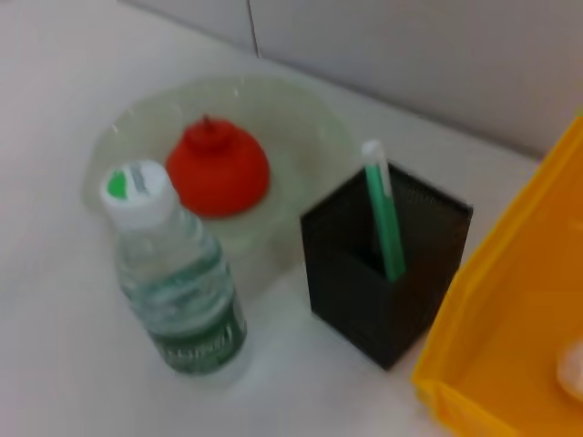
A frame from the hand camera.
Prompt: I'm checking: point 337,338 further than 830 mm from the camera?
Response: No

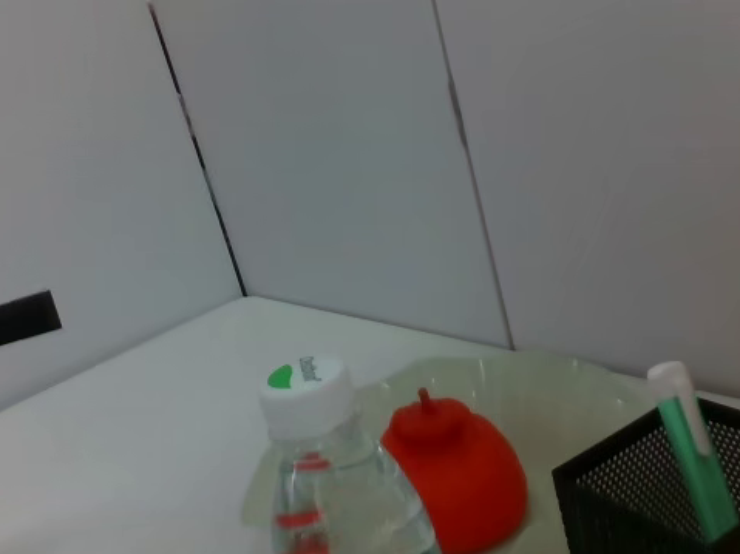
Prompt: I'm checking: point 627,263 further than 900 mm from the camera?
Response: No

